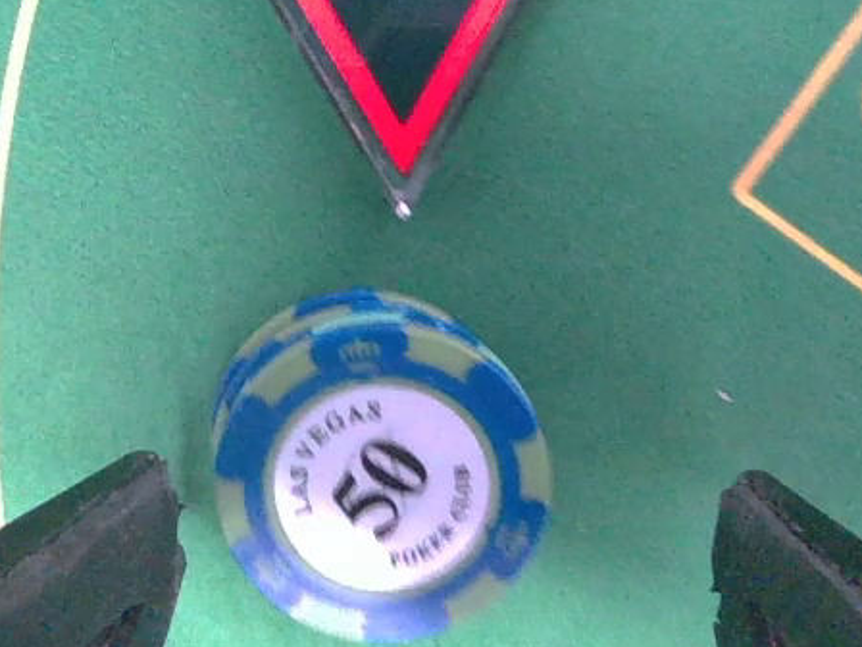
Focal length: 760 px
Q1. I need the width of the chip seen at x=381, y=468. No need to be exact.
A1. Roughly 4 cm.

